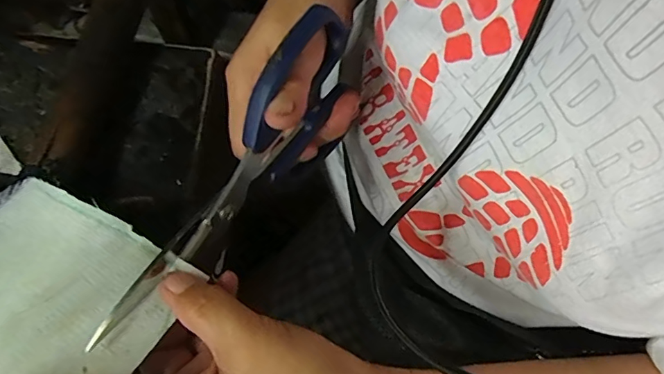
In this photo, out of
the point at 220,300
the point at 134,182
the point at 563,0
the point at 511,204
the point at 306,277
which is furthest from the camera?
the point at 306,277

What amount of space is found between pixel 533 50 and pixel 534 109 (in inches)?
1.02

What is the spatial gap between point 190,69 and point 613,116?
257mm

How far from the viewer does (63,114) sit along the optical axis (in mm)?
295

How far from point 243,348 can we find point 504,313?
190 mm

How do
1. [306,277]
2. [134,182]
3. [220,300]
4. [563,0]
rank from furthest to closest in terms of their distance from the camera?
1. [306,277]
2. [134,182]
3. [220,300]
4. [563,0]

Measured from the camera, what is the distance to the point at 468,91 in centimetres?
23.6

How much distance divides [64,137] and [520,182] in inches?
10.01

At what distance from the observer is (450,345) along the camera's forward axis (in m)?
0.349

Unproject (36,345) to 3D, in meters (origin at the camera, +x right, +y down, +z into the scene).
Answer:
(-0.129, 0.070, 0.216)

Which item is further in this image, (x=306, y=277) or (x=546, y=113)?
(x=306, y=277)

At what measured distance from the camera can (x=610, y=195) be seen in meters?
0.187

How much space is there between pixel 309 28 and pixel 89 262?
15.6 centimetres

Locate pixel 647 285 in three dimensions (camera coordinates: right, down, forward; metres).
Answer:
(0.124, 0.039, 0.175)

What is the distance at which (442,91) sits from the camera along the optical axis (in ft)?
0.802

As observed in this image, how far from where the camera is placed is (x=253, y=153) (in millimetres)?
235

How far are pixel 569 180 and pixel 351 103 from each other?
0.417ft

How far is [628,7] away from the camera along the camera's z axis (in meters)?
0.152

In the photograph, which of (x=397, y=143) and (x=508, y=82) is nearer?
(x=508, y=82)

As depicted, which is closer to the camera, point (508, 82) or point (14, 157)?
point (508, 82)

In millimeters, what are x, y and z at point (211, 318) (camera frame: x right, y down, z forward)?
(-50, 55, 201)

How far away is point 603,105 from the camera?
17.9cm

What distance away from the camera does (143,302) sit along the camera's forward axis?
22.3cm
